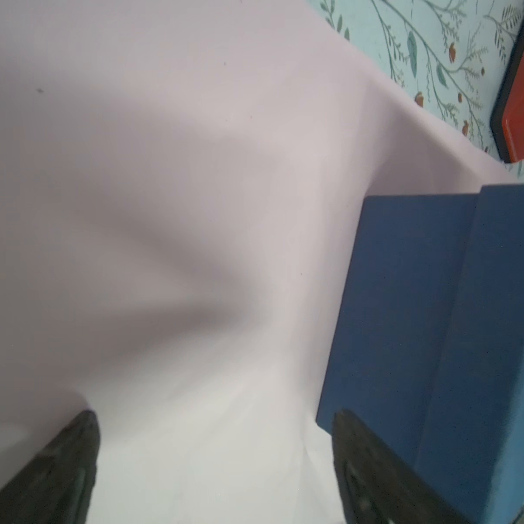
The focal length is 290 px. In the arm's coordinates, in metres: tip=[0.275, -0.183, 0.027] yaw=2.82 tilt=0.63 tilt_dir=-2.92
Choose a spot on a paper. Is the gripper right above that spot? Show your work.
Paper: pixel (96, 181)
Where the gripper would land: (181, 388)
Gap right in the image ≈ -0.026 m
Gap up in the image ≈ 0.072 m
Image right, in the arm's axes = (cos(yaw), sin(yaw)) = (cos(2.82), sin(2.82)) = (-0.949, 0.316)
Image up, in the arm's axes = (-sin(yaw), cos(yaw)) = (-0.316, -0.949)
Move = gap right · image right + gap up · image up = -0.026 · (-0.949, 0.316) + 0.072 · (-0.316, -0.949) = (0.002, -0.077) m
Target = tip + move = (0.275, -0.183) + (0.002, -0.077) = (0.277, -0.260) m
Length of the move = √(0.002² + (-0.077)²) = 0.077 m
Lined up (within 0.02 m)? 0.077 ≥ 0.02, so no
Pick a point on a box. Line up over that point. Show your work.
Box: pixel (460, 339)
Where the gripper would land: (181, 388)
Gap right in the image ≈ 0.103 m
Gap up in the image ≈ 0.014 m
Image right, in the arm's axes = (cos(yaw), sin(yaw)) = (cos(2.82), sin(2.82)) = (-0.949, 0.316)
Image up, in the arm's axes = (-sin(yaw), cos(yaw)) = (-0.316, -0.949)
Move = gap right · image right + gap up · image up = 0.103 · (-0.949, 0.316) + 0.014 · (-0.316, -0.949) = (-0.102, 0.019) m
Target = tip + move = (0.275, -0.183) + (-0.102, 0.019) = (0.173, -0.164) m
Length of the move = √((-0.102)² + 0.019²) = 0.104 m
Lined up before moving (within 0.02 m)? 0.104 ≥ 0.02, so no
